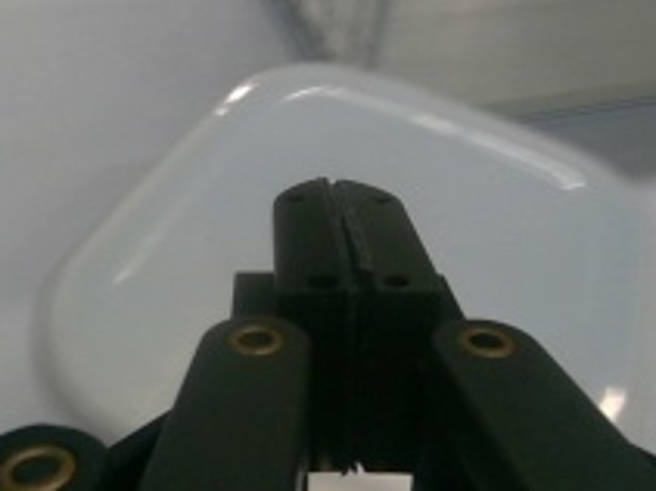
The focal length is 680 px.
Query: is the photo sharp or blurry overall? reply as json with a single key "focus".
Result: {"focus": "blurry"}
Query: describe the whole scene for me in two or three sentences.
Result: a black gripper with its jaws closed reaches in from the bottom of the photo, over a shiny white dish or tray with rounded corners. the dish looks empty and sits on a pale surface, with some blurry greyish shapes in the background at the top.
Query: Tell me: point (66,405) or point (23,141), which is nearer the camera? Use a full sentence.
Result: Depth-wise, of point (66,405) and point (23,141), the nearer is point (66,405).
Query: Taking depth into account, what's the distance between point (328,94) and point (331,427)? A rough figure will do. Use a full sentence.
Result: The actual distance between point (328,94) and point (331,427) is close to 0.21 metres.
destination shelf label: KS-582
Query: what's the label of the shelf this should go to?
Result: shelf KS-582
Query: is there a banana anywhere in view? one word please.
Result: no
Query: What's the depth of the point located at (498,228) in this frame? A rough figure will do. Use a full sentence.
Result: The point located at (498,228) lies at roughly 0.25 metres from the camera.
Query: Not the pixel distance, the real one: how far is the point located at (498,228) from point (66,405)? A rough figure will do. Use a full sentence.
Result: Taking depth into account, the point located at (498,228) and point (66,405) are 0.16 metres apart.
